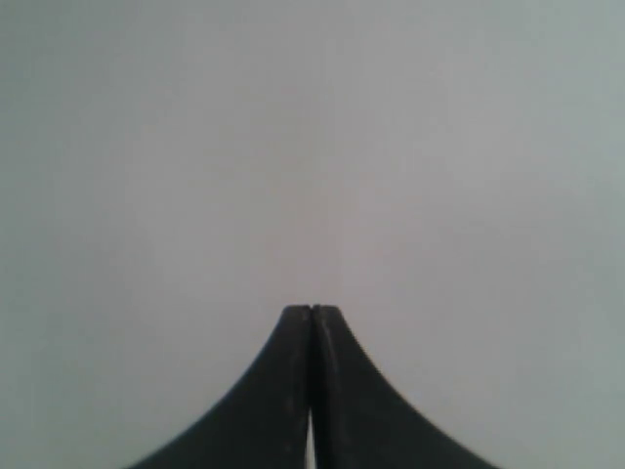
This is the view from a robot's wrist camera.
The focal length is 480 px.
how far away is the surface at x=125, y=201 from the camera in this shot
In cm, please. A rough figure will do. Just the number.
72

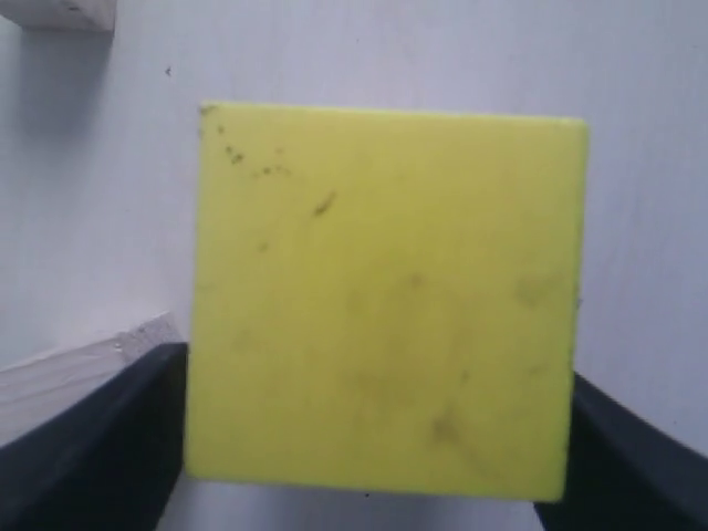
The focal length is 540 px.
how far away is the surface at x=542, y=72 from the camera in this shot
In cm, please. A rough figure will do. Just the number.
22

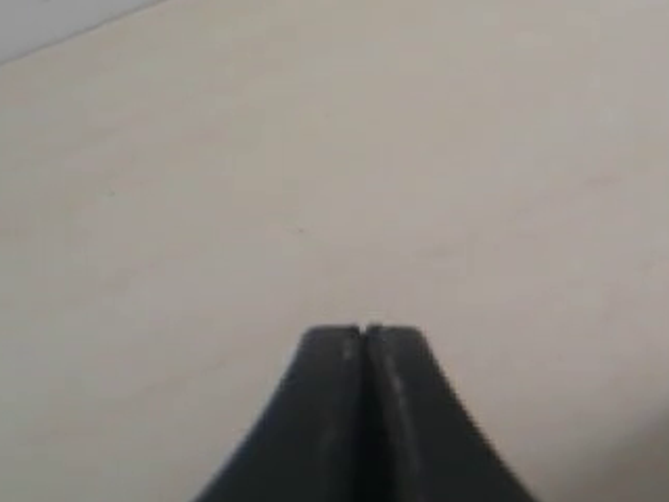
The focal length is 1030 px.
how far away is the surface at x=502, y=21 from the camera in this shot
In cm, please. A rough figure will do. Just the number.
61

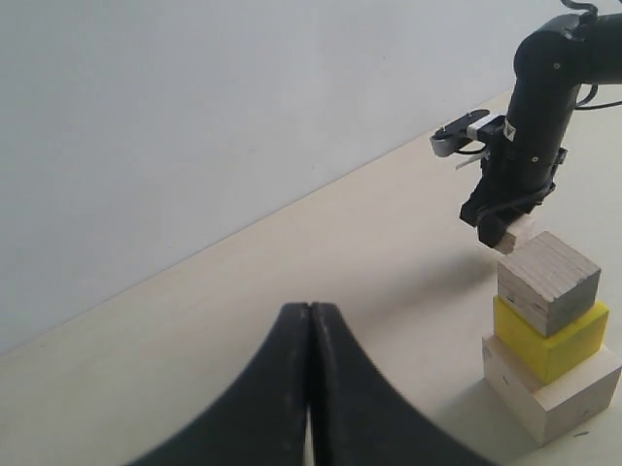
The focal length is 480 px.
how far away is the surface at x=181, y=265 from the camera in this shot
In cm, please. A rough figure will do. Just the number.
74

